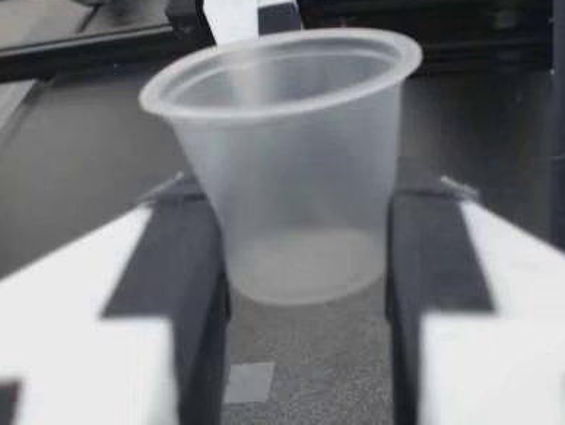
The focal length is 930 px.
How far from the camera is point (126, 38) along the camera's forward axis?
689 mm

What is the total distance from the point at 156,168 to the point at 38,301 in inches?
18.61

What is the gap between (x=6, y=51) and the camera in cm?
72.3

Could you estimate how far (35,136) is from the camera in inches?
24.43

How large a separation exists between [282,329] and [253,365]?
2.4 cm

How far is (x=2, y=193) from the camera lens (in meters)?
0.563

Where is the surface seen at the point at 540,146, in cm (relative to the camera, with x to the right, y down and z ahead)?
(13.4, -3.4, 48.0)

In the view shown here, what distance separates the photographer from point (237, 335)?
402 mm

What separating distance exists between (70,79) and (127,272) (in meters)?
0.632

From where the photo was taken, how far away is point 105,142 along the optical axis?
590 mm

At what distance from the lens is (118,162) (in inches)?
22.11

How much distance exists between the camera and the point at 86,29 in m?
0.766

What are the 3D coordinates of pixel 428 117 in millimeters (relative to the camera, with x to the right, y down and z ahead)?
(84, -54, 531)

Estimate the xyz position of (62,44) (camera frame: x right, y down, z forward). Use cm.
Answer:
(-16.8, -12.8, 70.8)

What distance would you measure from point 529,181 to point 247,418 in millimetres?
190

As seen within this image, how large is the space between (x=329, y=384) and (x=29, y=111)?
14.88 inches

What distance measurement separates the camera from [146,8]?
774mm

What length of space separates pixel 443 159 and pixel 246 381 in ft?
0.585
